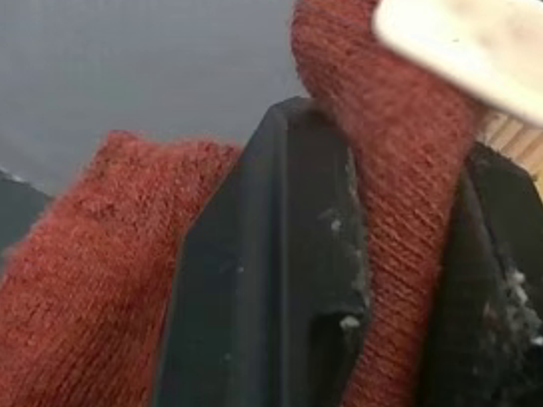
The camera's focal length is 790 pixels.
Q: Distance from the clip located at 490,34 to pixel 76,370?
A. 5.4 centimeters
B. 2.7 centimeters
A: A. 5.4 centimeters
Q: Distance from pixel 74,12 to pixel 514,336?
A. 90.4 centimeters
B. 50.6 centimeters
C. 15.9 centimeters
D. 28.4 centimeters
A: A. 90.4 centimeters
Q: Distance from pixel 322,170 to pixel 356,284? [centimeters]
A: 1.3 centimeters.
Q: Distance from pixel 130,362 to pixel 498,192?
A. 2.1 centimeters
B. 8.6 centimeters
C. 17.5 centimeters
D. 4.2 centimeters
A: D. 4.2 centimeters
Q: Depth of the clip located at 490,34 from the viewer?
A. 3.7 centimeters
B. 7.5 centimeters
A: B. 7.5 centimeters
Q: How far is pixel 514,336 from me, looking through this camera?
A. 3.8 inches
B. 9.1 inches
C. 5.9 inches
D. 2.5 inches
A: D. 2.5 inches
